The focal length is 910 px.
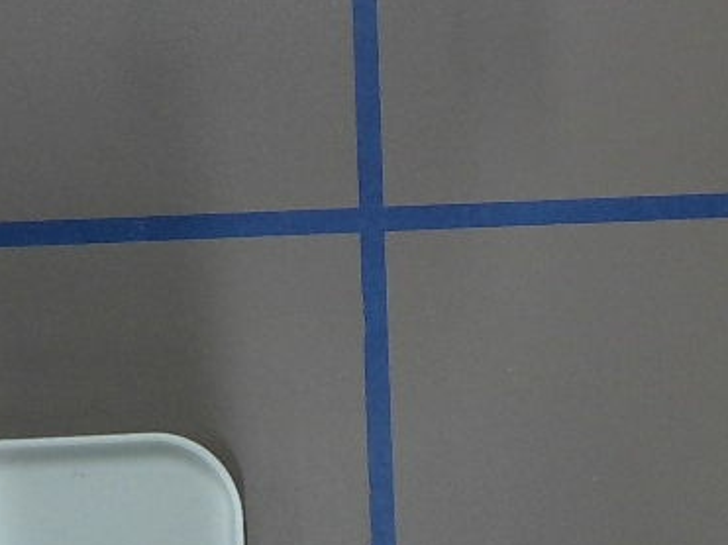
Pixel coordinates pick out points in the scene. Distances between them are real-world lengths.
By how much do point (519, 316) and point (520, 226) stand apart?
37 mm

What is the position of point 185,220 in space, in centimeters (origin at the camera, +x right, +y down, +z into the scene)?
(-7.2, -2.1, 36.2)

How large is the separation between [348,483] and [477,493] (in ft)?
0.172

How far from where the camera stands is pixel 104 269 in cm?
36.2

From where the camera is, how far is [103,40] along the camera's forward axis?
0.358 m

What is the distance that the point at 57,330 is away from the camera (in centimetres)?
36.2

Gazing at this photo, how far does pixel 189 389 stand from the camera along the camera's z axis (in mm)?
365

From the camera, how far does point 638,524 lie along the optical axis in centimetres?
37.7

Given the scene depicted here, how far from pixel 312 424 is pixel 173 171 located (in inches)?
4.59

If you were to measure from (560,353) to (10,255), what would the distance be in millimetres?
225

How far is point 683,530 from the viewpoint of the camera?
378 mm

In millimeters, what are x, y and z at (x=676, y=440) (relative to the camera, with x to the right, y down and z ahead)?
(126, 68, 376)

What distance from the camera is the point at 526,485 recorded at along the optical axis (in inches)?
14.73

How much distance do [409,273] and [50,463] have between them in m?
0.162

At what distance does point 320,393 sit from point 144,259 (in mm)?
89

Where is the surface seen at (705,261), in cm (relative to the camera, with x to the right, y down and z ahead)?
(13.8, -0.5, 37.3)

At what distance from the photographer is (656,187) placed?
14.60 inches

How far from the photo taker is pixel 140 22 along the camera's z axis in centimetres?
35.8
